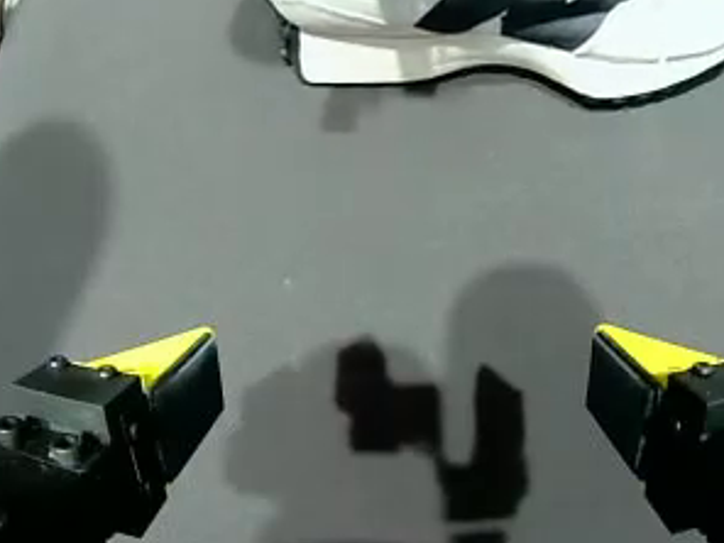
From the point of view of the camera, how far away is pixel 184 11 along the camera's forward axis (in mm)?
293

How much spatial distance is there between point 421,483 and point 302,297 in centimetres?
10.6

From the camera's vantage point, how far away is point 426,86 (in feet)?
0.862

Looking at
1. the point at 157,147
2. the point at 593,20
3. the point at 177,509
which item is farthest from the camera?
the point at 157,147

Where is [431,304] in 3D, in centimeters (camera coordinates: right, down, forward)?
(3.2, 1.6, 24.3)

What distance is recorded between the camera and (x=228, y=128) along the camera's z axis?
27.3 cm

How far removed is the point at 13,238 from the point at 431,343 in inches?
10.29

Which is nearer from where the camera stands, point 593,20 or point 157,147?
point 593,20

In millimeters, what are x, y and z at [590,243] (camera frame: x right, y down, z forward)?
(111, -10, 237)

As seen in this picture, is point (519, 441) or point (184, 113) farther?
point (184, 113)

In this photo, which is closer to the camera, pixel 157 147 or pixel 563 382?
pixel 563 382

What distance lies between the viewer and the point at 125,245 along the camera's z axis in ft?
0.879

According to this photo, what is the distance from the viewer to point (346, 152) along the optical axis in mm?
262

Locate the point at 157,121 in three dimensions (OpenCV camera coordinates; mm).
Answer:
(-122, -83, 280)

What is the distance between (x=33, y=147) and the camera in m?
0.289

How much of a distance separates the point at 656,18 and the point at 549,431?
0.207 m

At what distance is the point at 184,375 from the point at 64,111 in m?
0.279

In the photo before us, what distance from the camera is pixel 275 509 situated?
0.234 metres

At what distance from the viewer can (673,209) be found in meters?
0.233

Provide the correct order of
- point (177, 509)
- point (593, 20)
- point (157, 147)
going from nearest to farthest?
point (593, 20) → point (177, 509) → point (157, 147)

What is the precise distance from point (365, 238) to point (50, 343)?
195 mm

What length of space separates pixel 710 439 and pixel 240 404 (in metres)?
0.215

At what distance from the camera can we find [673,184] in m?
0.235
